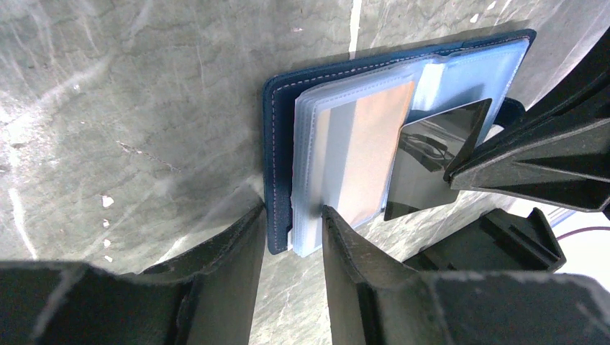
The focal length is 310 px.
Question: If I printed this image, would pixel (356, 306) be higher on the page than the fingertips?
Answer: No

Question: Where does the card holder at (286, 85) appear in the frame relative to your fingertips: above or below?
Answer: Above

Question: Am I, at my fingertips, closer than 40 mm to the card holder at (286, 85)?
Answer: No

